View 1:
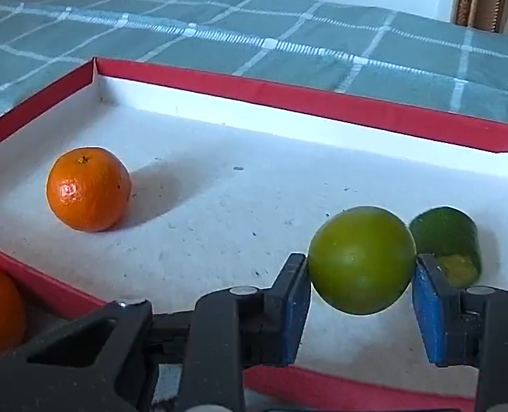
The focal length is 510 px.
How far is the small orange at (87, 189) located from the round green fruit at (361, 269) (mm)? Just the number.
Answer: 154
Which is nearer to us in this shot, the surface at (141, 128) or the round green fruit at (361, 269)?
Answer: round green fruit at (361, 269)
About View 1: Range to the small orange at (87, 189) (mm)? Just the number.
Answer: 237
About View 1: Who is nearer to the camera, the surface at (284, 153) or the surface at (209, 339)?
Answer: surface at (209, 339)
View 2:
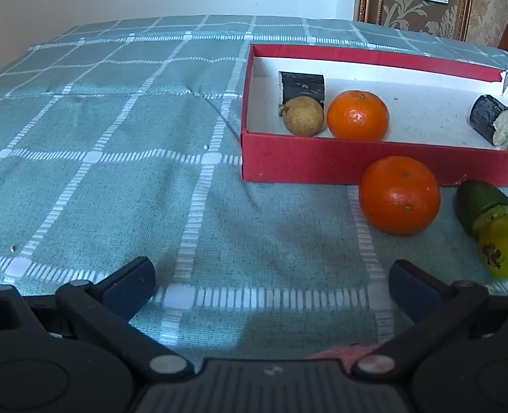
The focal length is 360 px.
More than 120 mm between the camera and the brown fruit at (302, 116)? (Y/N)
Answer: Y
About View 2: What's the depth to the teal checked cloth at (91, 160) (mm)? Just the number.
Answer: 228
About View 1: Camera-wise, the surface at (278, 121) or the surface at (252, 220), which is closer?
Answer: surface at (252, 220)
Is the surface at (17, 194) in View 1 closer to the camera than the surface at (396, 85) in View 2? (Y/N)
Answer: Y
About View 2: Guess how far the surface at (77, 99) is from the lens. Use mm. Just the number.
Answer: 302
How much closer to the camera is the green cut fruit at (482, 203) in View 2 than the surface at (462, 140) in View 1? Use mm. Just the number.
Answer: 122
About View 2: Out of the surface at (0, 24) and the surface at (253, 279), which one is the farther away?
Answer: surface at (0, 24)
